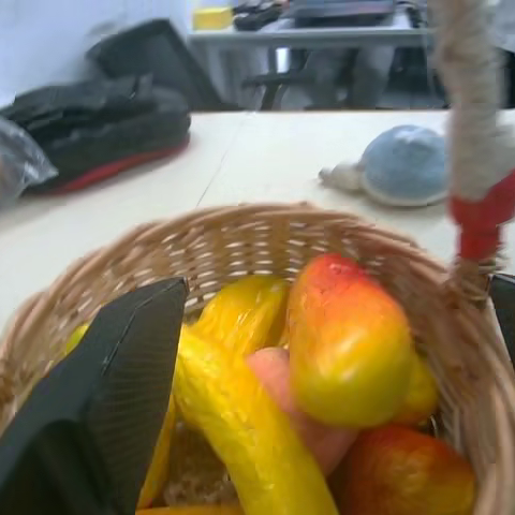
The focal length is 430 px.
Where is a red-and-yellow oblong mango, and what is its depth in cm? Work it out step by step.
Pixel: (349, 338)
Edges: (289, 351), (410, 333)
Span in pixels = √((410 - 289)² + (351 - 333)²) = 122 px
Actual span ≈ 4.7 cm
Distance from the camera = focal length · actual span / span in pixels = 430 · 4.7 / 122 = 16.6 cm
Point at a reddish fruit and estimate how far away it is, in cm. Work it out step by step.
Pixel: (402, 476)
Edges: (339, 468), (471, 468)
Span in pixels = 471 - 339 = 132 px
Actual span ≈ 5.0 cm
Distance from the camera = focal length · actual span / span in pixels = 430 · 5.0 / 132 = 16.3 cm
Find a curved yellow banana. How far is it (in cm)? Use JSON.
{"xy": [244, 412], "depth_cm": 14.7}
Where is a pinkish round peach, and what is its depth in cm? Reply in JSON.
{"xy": [290, 402], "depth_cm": 16.0}
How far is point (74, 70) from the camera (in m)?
0.81
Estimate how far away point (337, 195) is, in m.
0.46
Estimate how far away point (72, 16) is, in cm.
79.4
